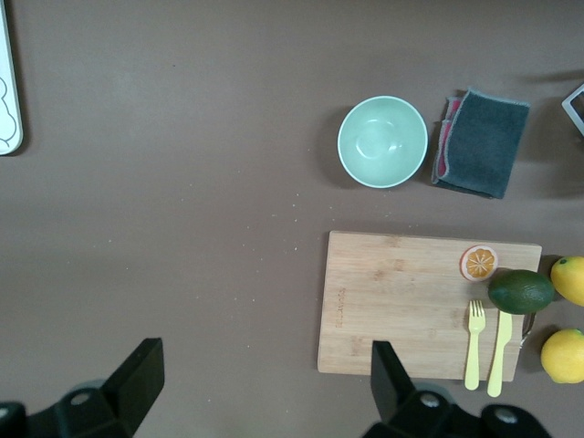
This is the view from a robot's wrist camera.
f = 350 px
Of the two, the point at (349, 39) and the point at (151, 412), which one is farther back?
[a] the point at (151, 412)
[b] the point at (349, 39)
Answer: a
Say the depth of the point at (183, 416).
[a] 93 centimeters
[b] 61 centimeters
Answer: b
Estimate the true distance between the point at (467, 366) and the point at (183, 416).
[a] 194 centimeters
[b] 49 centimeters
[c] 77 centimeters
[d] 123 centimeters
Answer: b
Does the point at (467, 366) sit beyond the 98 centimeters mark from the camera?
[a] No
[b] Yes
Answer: a
